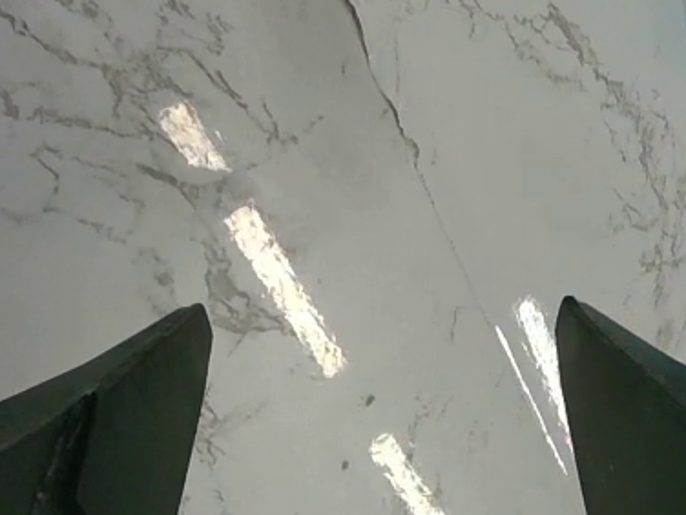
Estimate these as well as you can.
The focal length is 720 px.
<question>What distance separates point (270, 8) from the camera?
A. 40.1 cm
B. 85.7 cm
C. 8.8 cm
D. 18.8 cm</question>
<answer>D.</answer>
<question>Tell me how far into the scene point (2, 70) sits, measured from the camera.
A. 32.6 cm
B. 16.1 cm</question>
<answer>B.</answer>
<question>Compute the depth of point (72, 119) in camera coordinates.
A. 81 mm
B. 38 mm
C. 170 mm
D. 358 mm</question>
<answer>C.</answer>
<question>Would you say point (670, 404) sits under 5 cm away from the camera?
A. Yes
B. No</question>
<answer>B.</answer>
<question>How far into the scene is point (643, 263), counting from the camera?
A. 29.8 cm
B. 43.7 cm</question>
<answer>A.</answer>
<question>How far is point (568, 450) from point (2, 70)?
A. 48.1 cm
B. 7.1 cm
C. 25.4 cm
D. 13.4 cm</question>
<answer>C.</answer>
